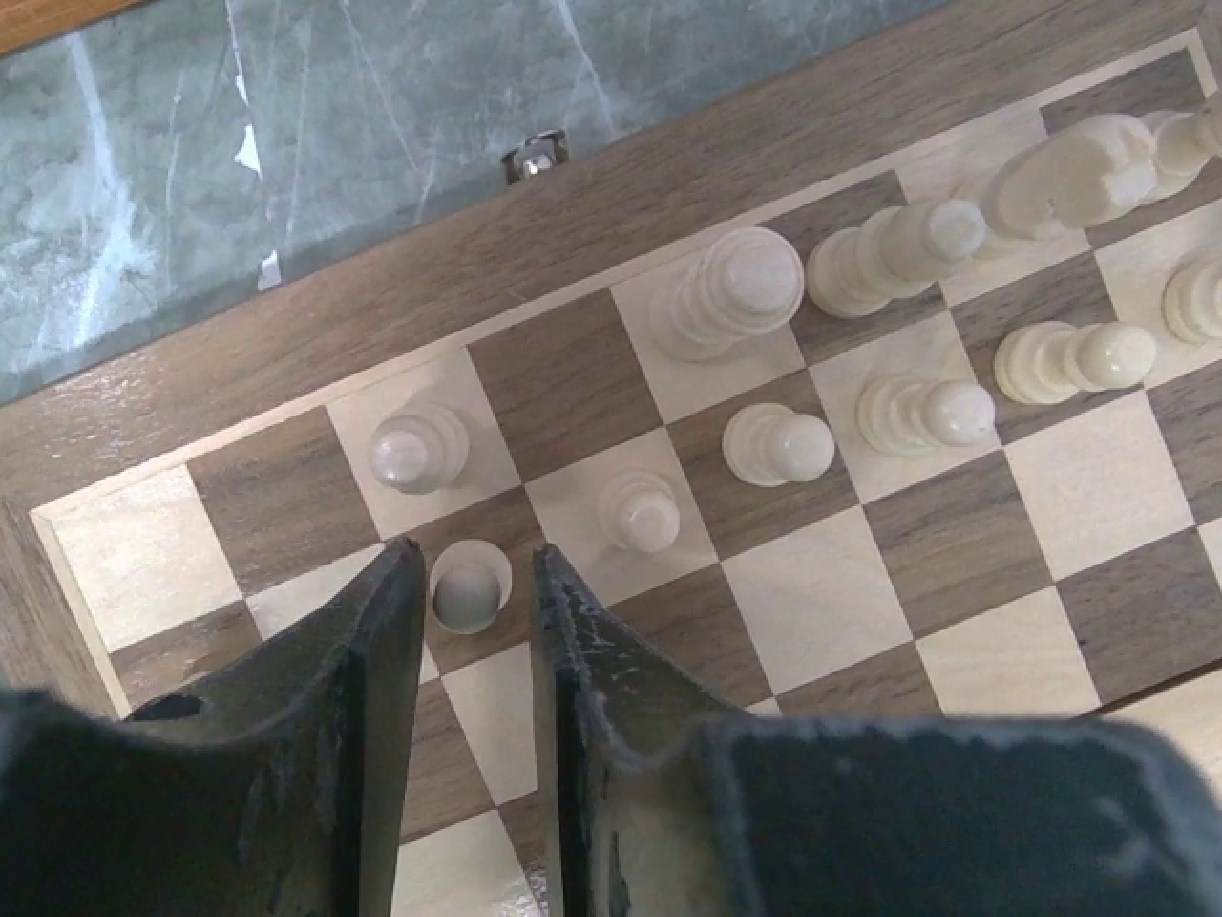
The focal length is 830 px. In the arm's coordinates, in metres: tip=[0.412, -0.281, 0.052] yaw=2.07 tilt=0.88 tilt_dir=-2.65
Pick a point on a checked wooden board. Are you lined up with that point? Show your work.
Checked wooden board: at (1060, 572)
Spot straight below the gripper: (477, 552)
Offset right in the picture ≈ 0.118 m
Offset up in the picture ≈ -0.004 m
Picture right, in the arm's axes = (cos(yaw), sin(yaw)) = (cos(2.07), sin(2.07)) = (-0.479, 0.878)
Picture up, in the arm's axes = (-sin(yaw), cos(yaw)) = (-0.878, -0.479)
Move = offset right × picture right + offset up × picture up = 0.118 × (-0.479, 0.878) + (-0.004) × (-0.878, -0.479) = (-0.053, 0.106) m
Target = tip + move = (0.412, -0.281) + (-0.053, 0.106) = (0.359, -0.175) m
Length of the move = √((-0.053)² + 0.106²) = 0.119 m
Lined up (within 0.02 m)? 0.119 ≥ 0.02, so no
